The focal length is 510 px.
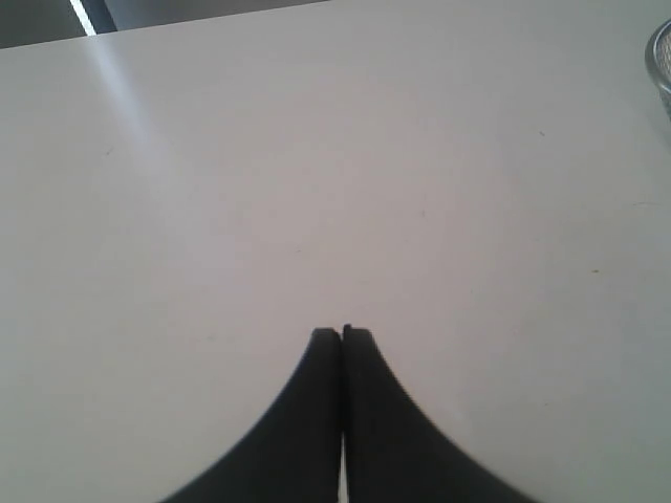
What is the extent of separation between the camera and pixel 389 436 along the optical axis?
0.075 metres

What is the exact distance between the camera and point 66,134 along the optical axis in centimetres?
47.5

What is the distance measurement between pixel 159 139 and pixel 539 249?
319 millimetres

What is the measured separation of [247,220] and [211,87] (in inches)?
8.55

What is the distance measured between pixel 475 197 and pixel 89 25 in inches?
35.65

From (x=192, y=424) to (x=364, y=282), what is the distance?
11.6 centimetres

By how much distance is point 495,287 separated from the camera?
281mm

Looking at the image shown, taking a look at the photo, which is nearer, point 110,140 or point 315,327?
point 315,327

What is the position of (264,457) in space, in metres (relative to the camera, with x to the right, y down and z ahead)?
(-0.009, 0.030, 0.069)

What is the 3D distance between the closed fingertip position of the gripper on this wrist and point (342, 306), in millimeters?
164

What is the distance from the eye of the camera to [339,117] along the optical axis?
437 millimetres

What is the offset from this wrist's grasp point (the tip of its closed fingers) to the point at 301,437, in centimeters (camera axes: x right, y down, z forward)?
(-0.6, -0.2, -4.5)

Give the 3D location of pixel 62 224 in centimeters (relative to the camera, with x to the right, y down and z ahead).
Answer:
(-19.3, -0.2, 37.1)

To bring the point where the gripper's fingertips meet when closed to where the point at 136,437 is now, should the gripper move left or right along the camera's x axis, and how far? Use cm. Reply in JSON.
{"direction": "left", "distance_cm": 9.2}

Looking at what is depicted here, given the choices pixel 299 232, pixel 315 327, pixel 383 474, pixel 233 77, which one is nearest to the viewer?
pixel 383 474

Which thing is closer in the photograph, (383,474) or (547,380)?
(383,474)

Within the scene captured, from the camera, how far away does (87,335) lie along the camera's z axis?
290mm

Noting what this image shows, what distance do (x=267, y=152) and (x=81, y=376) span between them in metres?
0.212

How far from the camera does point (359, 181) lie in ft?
1.209

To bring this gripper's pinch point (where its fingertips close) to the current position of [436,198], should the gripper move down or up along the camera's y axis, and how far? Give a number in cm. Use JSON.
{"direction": "up", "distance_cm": 5.2}

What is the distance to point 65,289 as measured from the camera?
1.051 feet

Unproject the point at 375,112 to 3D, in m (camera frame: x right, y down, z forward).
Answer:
(0.036, -0.098, 0.437)

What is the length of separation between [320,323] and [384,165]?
14.9 centimetres

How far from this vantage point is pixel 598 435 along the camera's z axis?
215 millimetres

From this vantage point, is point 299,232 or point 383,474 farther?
point 299,232

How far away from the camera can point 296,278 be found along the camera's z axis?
30.4cm

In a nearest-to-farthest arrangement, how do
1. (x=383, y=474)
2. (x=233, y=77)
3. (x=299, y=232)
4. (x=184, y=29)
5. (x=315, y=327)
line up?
1. (x=383, y=474)
2. (x=315, y=327)
3. (x=299, y=232)
4. (x=233, y=77)
5. (x=184, y=29)
